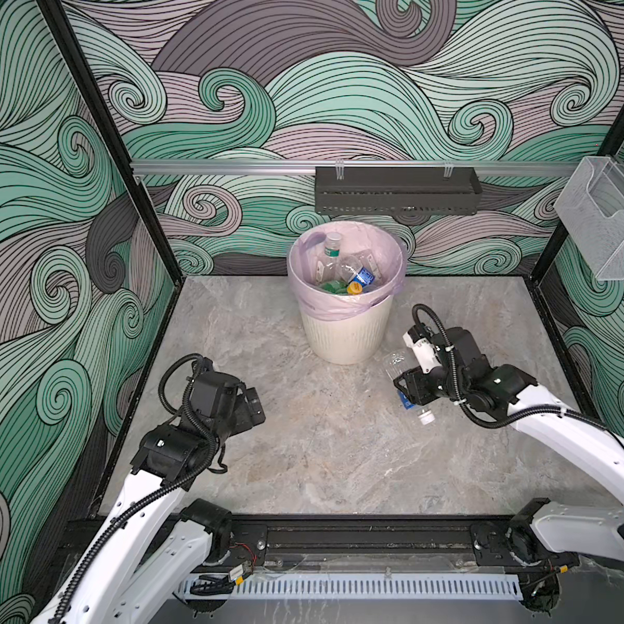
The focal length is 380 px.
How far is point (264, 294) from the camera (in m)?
1.201
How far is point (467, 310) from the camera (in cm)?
114.6
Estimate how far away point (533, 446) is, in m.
0.880
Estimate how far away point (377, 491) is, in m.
0.820
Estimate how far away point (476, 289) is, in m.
1.200
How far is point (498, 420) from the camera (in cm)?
57.2
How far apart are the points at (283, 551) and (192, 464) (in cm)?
39.6
